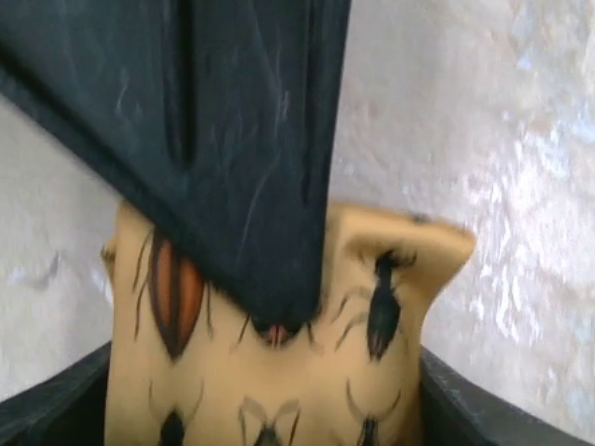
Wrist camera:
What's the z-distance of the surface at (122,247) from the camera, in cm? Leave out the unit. 10.3
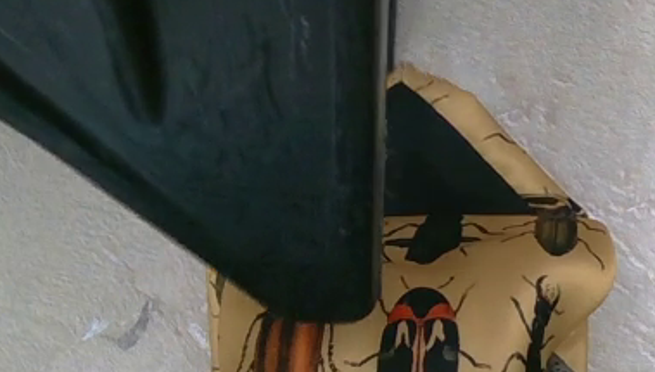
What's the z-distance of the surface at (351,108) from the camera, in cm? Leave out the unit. 8.0
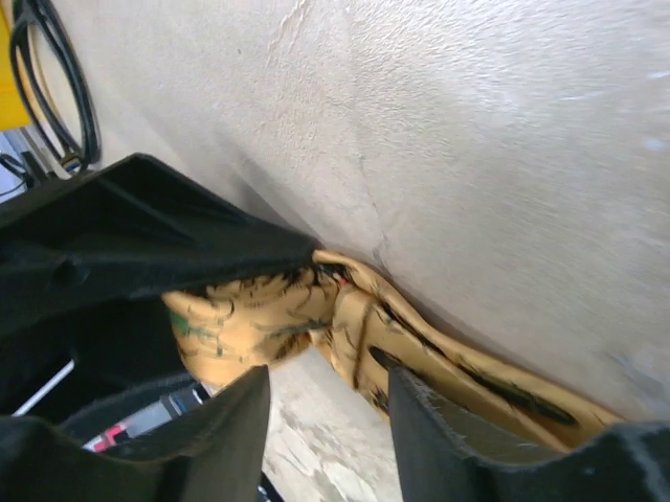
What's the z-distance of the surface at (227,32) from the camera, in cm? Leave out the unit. 17.0
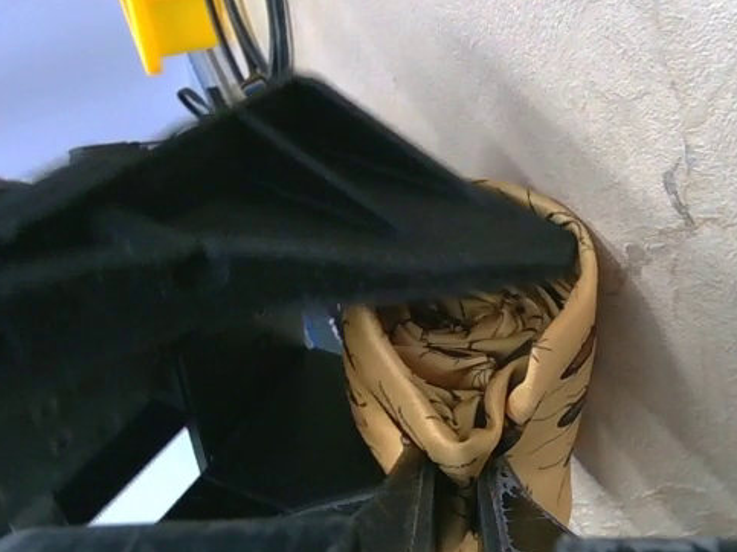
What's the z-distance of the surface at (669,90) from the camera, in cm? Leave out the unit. 11.2
